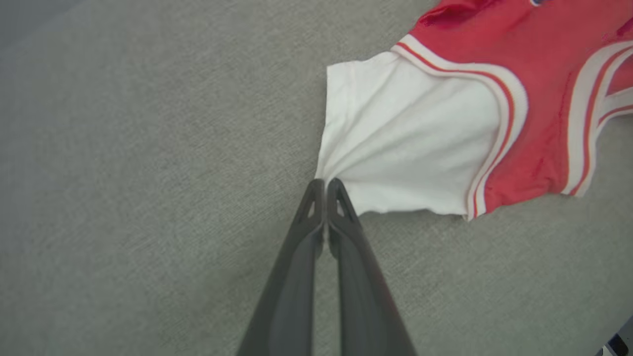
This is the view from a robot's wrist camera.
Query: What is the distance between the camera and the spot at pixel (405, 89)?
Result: 6.0 inches
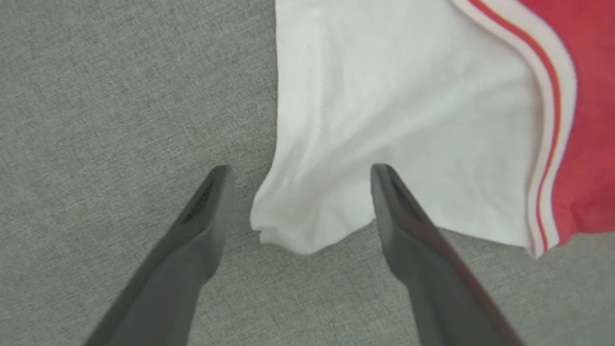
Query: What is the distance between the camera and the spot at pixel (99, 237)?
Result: 6.1 inches
